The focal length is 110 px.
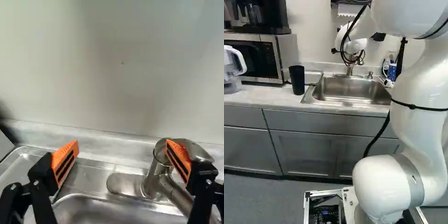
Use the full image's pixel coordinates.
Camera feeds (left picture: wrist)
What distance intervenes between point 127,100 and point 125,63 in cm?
8.3

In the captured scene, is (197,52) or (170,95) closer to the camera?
(197,52)

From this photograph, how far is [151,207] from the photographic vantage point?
0.833 ft

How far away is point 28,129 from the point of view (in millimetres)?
400

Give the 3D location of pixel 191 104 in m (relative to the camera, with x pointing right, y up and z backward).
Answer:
(0.179, 0.017, -0.235)

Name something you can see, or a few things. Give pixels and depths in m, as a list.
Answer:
- faucet (156, 175): 0.214 m

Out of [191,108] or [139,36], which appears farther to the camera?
[191,108]

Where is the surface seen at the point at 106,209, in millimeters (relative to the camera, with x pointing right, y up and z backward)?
(-14, -255, -274)

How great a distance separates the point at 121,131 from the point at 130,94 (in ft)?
0.409

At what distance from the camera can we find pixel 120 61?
0.226 m

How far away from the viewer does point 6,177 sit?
13.83 inches

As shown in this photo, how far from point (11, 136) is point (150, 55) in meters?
0.546

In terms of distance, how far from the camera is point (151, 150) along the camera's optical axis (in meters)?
0.316

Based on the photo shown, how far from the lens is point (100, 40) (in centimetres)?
21.4

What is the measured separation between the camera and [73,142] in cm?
17.1

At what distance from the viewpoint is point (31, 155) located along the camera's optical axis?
16.07 inches

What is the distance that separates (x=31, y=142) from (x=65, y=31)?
0.397m

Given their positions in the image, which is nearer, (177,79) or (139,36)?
(139,36)
